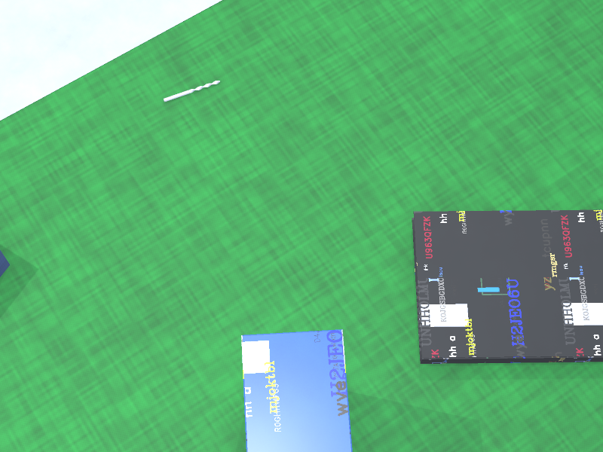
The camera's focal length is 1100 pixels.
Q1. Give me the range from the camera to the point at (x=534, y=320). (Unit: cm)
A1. About 89.8 cm from the camera.

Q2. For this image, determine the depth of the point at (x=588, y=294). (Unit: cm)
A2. Depth: 90.8 cm.

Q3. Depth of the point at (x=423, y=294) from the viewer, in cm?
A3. Its depth is about 90.6 cm.

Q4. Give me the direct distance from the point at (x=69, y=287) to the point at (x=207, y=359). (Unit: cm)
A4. I get 13.3 cm.

